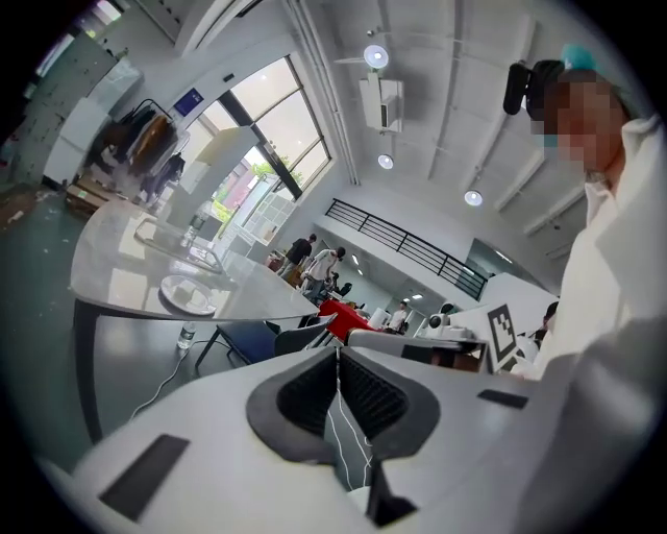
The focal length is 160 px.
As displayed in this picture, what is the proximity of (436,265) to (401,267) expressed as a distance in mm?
1204

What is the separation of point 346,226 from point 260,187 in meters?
3.018

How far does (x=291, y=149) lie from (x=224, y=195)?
7.185 ft

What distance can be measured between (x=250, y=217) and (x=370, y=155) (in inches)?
200.25

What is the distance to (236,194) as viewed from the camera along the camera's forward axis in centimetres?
352.5

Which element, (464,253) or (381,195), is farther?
(381,195)

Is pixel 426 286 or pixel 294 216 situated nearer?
pixel 294 216

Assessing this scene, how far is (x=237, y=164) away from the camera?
1551 mm

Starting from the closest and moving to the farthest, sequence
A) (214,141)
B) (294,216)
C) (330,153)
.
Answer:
(214,141), (294,216), (330,153)

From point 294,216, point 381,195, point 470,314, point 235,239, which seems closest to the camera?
point 470,314

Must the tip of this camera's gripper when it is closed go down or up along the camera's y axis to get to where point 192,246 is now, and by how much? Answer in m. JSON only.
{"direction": "up", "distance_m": 0.148}

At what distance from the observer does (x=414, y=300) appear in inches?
258.91

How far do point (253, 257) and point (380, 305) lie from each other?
6.175m

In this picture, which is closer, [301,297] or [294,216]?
[301,297]

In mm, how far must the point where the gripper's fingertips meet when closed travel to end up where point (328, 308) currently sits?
1765

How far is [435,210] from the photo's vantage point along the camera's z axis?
194.43 inches

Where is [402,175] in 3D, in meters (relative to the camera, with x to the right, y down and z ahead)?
(2.655, -3.668, 5.423)

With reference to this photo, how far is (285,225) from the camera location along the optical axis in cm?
335.2

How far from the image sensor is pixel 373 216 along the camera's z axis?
5370mm

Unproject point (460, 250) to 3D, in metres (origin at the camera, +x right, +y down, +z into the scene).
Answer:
(4.155, -0.574, 4.429)

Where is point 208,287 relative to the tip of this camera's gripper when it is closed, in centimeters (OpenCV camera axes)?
(-40.6, 0.8, 30.2)

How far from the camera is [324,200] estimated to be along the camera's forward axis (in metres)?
5.551

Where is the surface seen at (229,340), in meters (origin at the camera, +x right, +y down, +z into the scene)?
(-0.533, 0.365, 0.658)

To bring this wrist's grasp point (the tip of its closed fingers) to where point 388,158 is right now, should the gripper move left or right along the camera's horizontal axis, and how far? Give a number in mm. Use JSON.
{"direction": "right", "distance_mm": 1604}

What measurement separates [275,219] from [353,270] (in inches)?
209.81

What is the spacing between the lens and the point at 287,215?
10.810 feet

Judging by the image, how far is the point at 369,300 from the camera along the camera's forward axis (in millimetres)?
7528
